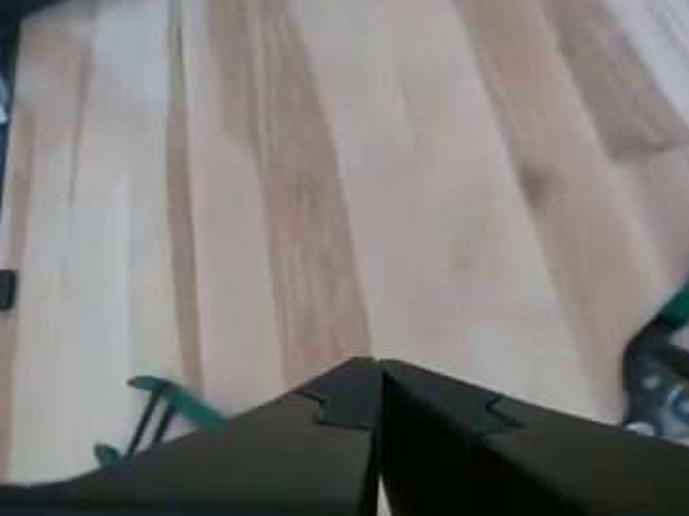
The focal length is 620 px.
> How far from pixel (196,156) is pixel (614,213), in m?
0.237
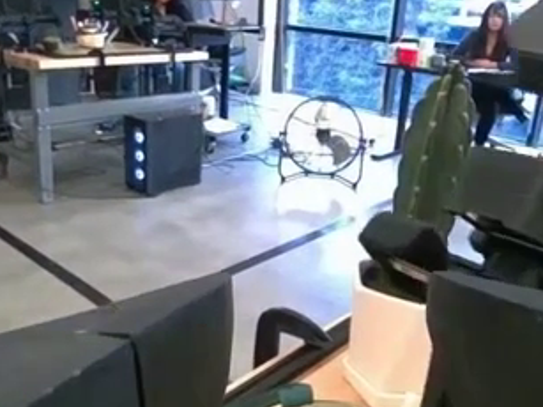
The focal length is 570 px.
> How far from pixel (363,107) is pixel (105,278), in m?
3.276
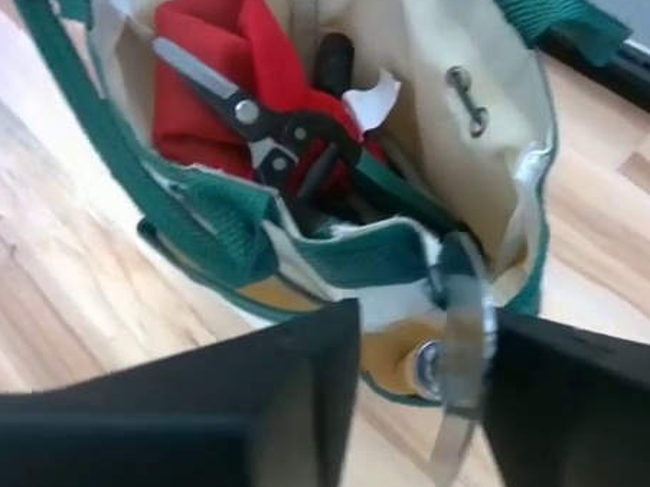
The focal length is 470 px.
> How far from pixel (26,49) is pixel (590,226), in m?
0.407
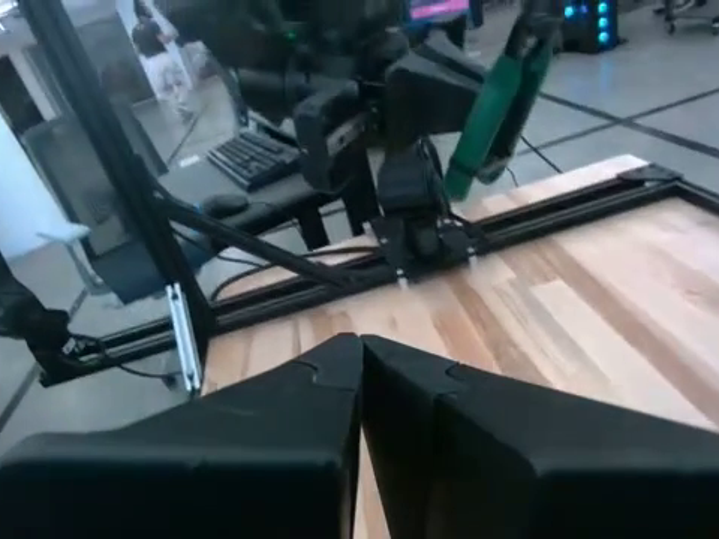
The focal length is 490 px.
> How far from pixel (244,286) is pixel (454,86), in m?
0.615
